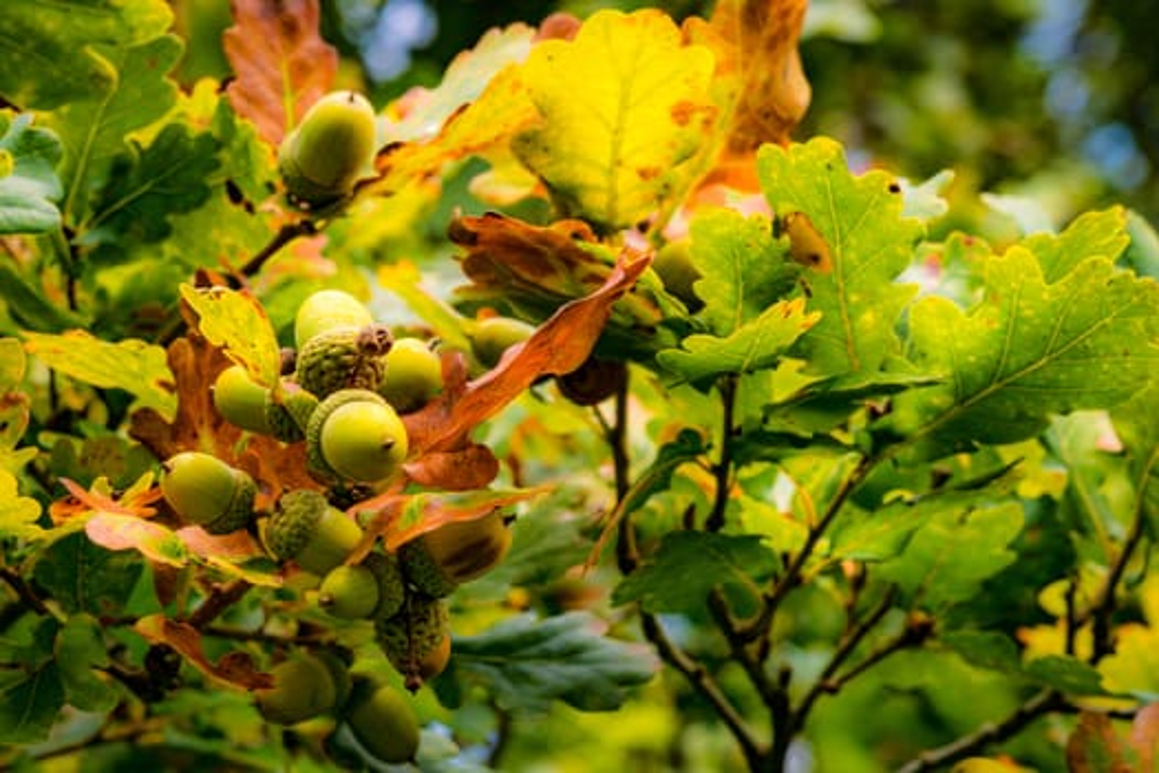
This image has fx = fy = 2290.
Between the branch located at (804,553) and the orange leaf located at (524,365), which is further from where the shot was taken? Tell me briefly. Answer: the branch
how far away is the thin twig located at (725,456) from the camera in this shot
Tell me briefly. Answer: Maybe 51.9 cm.
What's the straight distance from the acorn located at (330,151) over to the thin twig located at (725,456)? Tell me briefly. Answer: I'd say 11.3 cm.
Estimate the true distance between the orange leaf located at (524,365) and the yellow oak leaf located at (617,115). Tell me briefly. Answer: About 8.8 cm.
